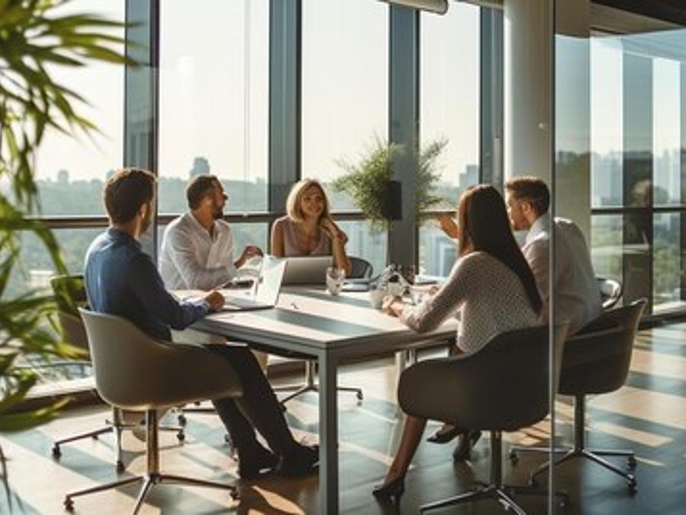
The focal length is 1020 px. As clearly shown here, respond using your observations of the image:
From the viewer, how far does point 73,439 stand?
13.7 feet

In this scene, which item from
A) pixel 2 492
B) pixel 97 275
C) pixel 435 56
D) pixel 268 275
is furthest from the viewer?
pixel 435 56

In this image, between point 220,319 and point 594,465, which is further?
point 220,319

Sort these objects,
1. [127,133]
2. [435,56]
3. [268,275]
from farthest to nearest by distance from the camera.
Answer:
[435,56]
[268,275]
[127,133]

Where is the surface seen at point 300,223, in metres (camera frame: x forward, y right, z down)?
(6.15, -0.25, -0.20)

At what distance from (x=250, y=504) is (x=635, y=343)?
162 cm

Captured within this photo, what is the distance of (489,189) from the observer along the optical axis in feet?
11.2

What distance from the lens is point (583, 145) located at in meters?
3.21

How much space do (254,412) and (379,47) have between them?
11.9ft

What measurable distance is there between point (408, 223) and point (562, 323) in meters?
3.30

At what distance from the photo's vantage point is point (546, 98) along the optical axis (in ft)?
10.5

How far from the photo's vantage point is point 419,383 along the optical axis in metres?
3.60

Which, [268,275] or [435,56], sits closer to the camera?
[268,275]

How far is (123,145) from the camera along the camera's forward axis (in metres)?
2.91

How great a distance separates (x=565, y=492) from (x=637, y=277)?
2.55 feet

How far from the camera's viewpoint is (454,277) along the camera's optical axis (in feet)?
12.0

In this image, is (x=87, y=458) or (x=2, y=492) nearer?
(x=2, y=492)

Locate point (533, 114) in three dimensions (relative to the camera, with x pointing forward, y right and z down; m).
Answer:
(3.22, 0.60, -0.45)

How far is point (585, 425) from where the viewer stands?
3.32 meters

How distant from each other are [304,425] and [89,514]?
1768mm

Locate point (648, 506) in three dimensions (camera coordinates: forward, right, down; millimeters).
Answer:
(3564, 1071, 873)

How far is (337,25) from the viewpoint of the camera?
7300 millimetres

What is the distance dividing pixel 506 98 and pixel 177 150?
2.69 meters
